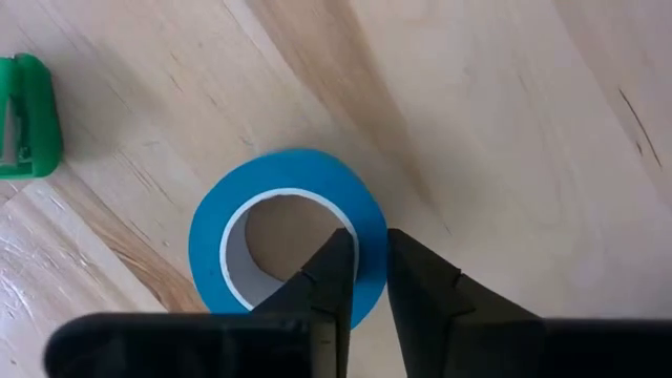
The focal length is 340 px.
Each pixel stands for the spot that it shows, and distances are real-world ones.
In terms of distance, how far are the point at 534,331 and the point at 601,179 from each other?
0.123 meters

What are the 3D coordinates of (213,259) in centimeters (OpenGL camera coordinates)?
(-4.1, -2.2, -11.1)

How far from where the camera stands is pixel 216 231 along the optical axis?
0.362ft

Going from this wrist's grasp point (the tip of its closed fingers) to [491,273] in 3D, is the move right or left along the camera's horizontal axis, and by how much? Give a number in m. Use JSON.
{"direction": "right", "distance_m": 0.051}

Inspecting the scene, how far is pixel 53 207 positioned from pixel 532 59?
0.600 feet

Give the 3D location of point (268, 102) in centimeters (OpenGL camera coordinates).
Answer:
(-2.5, 3.2, -12.0)

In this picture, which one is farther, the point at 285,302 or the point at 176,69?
the point at 176,69

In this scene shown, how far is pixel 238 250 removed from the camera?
0.396ft

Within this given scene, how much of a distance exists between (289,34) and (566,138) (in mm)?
108

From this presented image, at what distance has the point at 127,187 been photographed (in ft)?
0.406

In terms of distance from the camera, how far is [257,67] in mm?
118

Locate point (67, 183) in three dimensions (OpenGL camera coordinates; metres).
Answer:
(-0.099, 0.003, -0.123)

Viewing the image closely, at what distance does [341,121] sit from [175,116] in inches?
2.32

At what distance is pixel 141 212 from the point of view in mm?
126

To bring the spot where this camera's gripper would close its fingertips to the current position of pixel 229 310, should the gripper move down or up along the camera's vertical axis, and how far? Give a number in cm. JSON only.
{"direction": "down", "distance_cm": 2.0}

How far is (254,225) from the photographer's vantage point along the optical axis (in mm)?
128

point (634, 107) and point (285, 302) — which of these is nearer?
point (285, 302)

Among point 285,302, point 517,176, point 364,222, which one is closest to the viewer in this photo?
point 285,302

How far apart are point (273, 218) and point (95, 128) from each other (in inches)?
2.78

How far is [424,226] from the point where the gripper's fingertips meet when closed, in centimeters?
3.1

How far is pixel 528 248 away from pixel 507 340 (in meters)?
0.106

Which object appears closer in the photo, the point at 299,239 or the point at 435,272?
the point at 435,272

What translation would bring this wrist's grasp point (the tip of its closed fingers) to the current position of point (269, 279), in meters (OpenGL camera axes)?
(-0.036, -0.014, -0.019)

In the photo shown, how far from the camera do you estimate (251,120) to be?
0.121 m

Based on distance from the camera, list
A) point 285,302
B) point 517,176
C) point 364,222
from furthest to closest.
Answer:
1. point 517,176
2. point 364,222
3. point 285,302

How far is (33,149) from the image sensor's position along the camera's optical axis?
0.109 meters

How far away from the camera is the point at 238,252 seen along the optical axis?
12.0 cm
